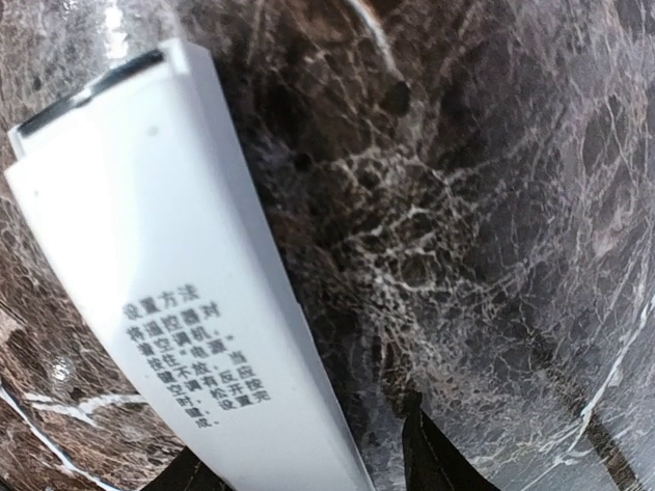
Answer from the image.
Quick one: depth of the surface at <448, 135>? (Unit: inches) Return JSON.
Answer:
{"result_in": 2.5}
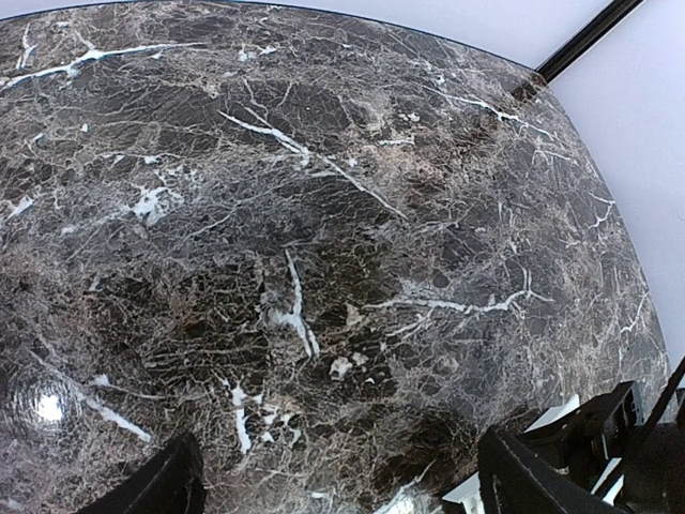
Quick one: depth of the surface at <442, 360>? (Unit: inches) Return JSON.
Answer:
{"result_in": 10.1}
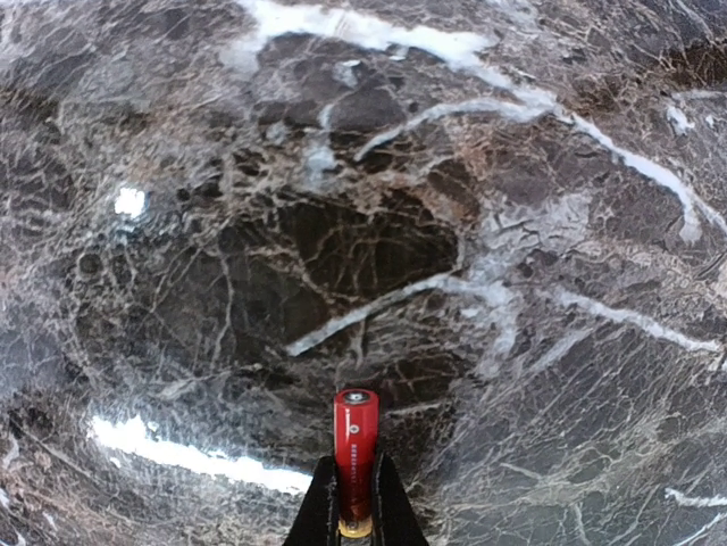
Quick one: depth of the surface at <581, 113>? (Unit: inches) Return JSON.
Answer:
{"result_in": 3.2}
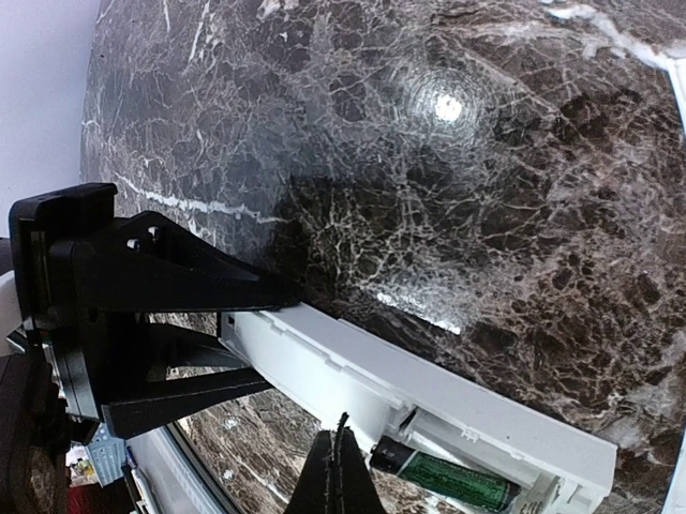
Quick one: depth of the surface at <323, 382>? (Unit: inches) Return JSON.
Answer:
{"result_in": 4.3}
